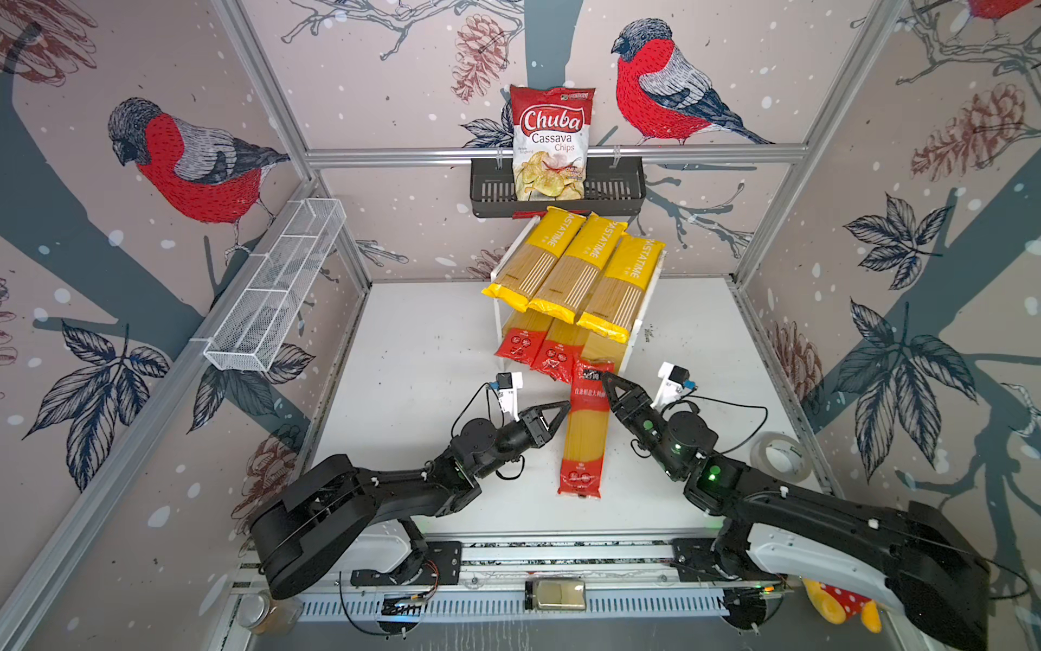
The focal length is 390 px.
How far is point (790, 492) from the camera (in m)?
0.535
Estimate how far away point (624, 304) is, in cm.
70.1
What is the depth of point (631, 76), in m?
0.857
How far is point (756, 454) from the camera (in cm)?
85.2
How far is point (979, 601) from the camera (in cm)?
42.2
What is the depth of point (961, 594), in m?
0.417
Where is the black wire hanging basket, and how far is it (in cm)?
(615, 184), 96.6 cm
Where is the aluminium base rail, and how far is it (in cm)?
(650, 579), 73.3 cm
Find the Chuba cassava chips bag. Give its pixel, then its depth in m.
(550, 125), 0.853 m
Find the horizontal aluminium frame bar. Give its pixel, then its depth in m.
(316, 158), 0.943 m
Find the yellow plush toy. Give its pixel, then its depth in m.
(835, 604), 0.653 m
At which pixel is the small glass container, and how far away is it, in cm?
(541, 594), 68.0 cm
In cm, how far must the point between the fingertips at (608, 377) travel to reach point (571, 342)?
13.5
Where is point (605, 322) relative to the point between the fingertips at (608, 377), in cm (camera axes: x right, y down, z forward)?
-2.2, -10.9, -8.6
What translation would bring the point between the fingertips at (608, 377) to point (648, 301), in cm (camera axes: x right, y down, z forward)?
6.1, -14.5, -5.7
